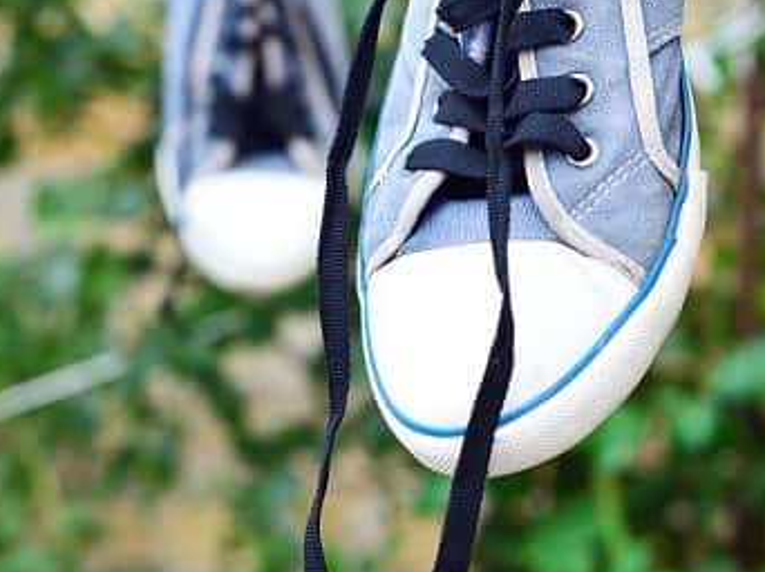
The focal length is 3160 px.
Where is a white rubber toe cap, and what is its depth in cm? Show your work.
Location: (549, 347)
Edge pixels: (367, 363), (669, 327)
Apparent size = √((669 - 367)² + (363 - 327)²) = 304 px
Physical size ≈ 9.1 cm
Distance = focal length · physical size / apparent size = 3160 · 9.1 / 304 = 94.6 cm
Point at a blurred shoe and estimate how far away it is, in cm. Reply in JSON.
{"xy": [251, 50], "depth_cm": 142.8}
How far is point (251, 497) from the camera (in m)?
1.824
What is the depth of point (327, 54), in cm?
145.1
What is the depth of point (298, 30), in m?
1.447
